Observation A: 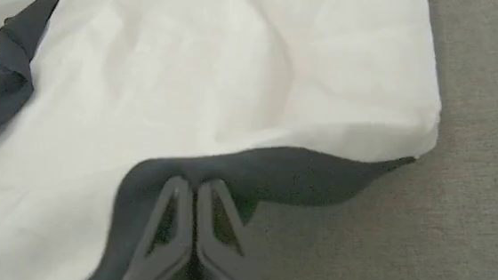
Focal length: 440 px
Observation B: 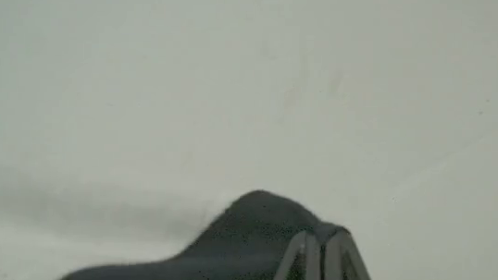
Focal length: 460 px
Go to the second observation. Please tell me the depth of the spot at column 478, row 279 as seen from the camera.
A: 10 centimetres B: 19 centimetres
B
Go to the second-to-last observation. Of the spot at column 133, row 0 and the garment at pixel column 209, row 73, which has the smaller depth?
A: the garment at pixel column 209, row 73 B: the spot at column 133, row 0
A
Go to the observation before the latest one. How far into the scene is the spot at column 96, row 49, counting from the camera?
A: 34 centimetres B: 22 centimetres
A
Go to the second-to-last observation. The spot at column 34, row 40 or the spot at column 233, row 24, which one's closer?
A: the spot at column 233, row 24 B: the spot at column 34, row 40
A
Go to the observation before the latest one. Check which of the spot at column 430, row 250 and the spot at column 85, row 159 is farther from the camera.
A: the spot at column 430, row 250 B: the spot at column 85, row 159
B
